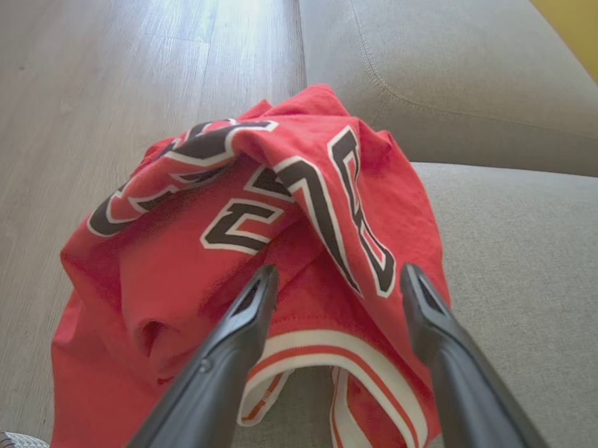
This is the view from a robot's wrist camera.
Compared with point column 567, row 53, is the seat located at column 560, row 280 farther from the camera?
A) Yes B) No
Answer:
B)
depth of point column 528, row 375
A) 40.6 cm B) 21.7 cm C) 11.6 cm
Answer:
B)
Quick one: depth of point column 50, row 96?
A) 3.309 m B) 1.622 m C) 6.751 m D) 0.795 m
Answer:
D)
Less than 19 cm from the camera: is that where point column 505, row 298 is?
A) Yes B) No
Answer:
B)
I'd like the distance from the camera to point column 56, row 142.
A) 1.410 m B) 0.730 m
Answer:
B)
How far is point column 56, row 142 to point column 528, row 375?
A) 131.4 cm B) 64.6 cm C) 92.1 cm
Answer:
C)
